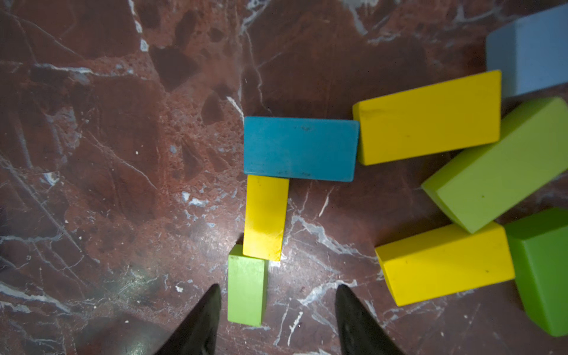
<question>End effector frame, image vertical: up or down toward the blue block at (302, 148)?</question>
<answer>Up.</answer>
<question>With depth held fixed, what translation aligns the gripper with the green block at (494, 174)? No need to be exact.</question>
<answer>Right 4 in; up 2 in.</answer>
<question>how far forward must the claw go to be level with the green block at (494, 174)
No need to be exact.</question>
<answer>1 in.</answer>
<question>If the gripper were to line up with the blue block at (302, 148), would it shift left or right?</question>
<answer>Right.</answer>
